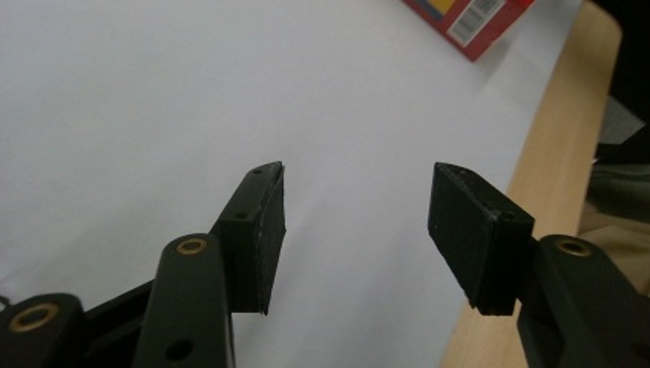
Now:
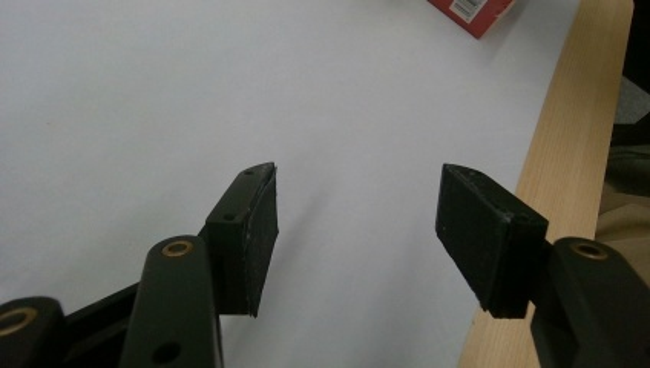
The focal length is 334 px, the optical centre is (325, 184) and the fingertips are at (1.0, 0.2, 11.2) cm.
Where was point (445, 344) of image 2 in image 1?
[427, 350]
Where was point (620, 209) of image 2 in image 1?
[600, 230]
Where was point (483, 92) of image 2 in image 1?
[475, 114]
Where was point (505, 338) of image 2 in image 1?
[483, 346]
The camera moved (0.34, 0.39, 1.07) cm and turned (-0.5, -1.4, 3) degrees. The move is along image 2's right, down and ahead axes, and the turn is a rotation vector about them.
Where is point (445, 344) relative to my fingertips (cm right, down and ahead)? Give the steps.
In image 1: (427, 350)
Lens distortion: small
Corrected for the turn = (427, 350) rotated by (0.5, 1.4, -3) degrees = (444, 342)
Shift in y = 342 - 344 = -2 px, too small to triangulate
Estimated depth ~ 15.7 cm
Right of the camera = (x - centre x) * depth / focal length = (445 - 325) * 15.7 / 334 = 5.6 cm
Down from the camera = (y - centre y) * depth / focal length = (344 - 184) * 15.7 / 334 = 7.5 cm
Offset = (right, down, depth) - fingertips = (5.6, 7.5, 15.7) - (1.0, 0.2, 11.2) = (4.6, 7.3, 4.5) cm
Between the fingers? no
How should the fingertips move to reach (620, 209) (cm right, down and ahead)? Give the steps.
In image 1: (600, 230)
Lens distortion: small
Corrected for the turn = (600, 230) rotated by (0.5, 1.4, -3) degrees = (616, 213)
Shift in x = 616 - 620 = -4 px, too small to triangulate
Estimated depth ~ 24.8 cm
Right of the camera ~ 22.2 cm
Down from the camera ~ 1.9 cm
Offset = (right, down, depth) - fingertips = (22.2, 1.9, 24.8) - (1.0, 0.2, 11.2) = (21.2, 1.7, 13.6) cm
Between the fingers? no
